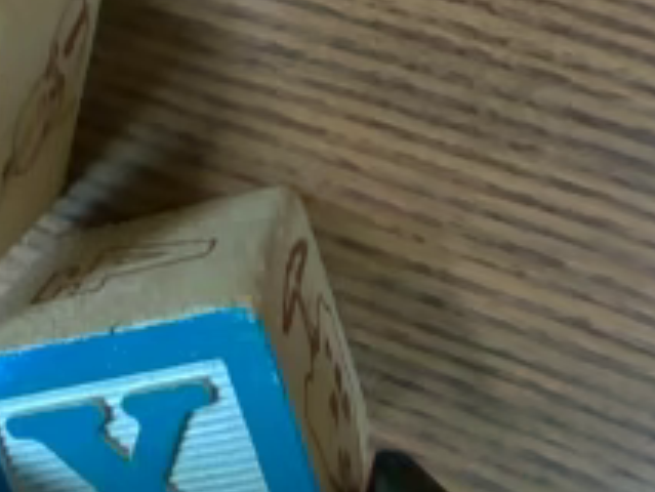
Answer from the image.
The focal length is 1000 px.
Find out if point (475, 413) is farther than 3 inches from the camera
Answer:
Yes
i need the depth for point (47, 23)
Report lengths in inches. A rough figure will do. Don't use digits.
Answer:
Three inches
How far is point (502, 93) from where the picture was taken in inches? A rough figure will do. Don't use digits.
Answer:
Four inches
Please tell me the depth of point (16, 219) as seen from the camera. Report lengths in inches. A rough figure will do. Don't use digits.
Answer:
Four inches
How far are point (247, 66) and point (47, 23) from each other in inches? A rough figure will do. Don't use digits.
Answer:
One inch
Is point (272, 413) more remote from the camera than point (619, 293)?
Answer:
No
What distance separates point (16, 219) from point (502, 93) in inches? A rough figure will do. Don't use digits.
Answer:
Two inches
